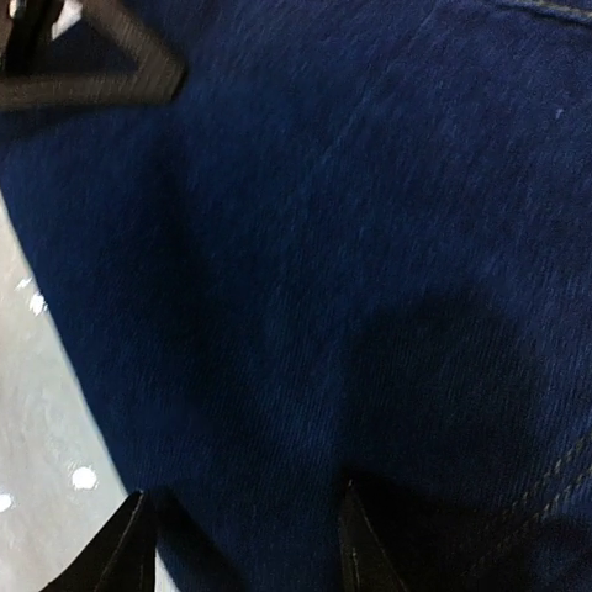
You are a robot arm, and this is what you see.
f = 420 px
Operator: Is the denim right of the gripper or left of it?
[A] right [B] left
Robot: A
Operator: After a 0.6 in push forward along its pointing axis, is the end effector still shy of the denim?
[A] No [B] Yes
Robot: B
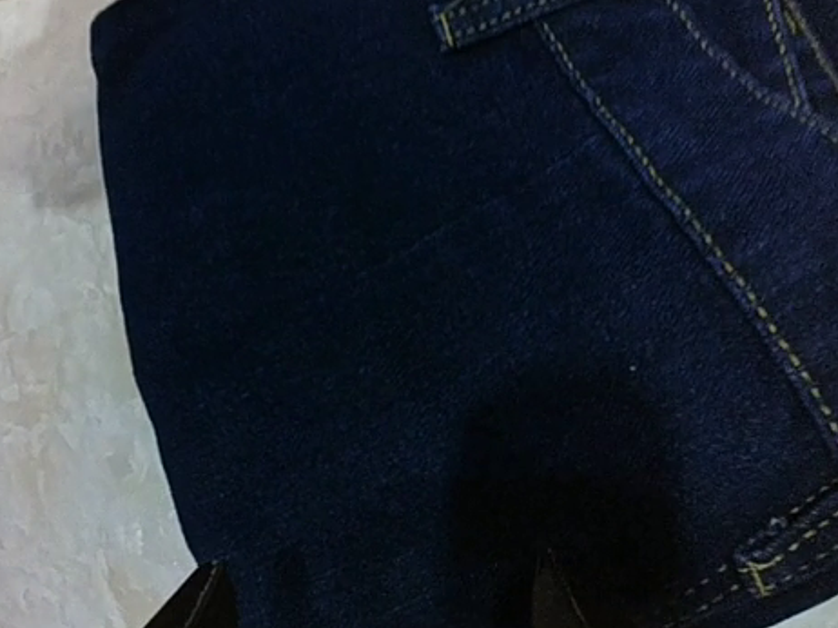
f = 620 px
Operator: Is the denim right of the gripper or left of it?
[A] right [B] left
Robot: A
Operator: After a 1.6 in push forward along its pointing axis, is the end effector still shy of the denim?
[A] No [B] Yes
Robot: B
